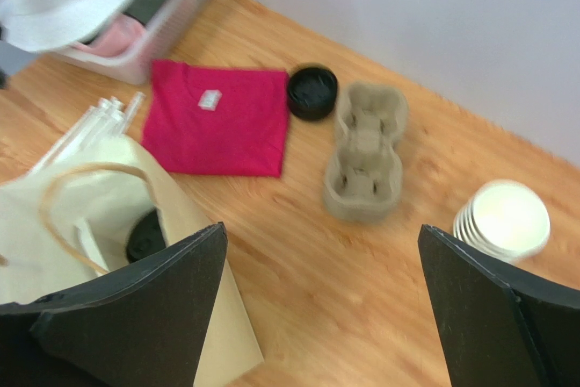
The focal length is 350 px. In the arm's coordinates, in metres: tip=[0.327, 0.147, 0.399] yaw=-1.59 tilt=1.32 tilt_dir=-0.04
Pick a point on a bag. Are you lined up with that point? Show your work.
Bag: at (69, 210)
Spot straight below the gripper: (310, 318)
Gap right in the image: about -0.237 m
Gap up in the image: about 0.078 m
Image right, in the arm's axes = (cos(yaw), sin(yaw)) = (cos(-1.59), sin(-1.59)) = (-0.019, -1.000)
Image up, in the arm's axes = (-sin(yaw), cos(yaw)) = (1.000, -0.019)
Move = gap right * image right + gap up * image up = -0.237 * (-0.019, -1.000) + 0.078 * (1.000, -0.019) = (0.083, 0.236) m
New position = tip + move = (0.327, 0.147) + (0.083, 0.236) = (0.410, 0.383) m
Distance to move = sqrt(0.083^2 + 0.236^2) = 0.250 m
Lined up (within 0.02 m)? 0.250 >= 0.02, so no
